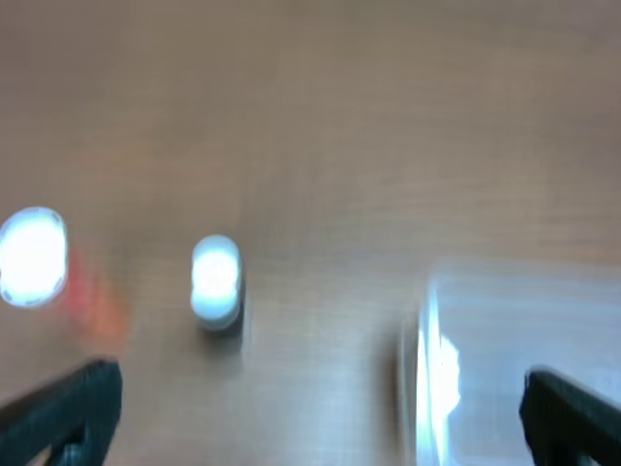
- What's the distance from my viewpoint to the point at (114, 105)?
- 18.7 in
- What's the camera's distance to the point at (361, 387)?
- 13.5 in
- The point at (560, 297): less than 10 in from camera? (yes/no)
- no
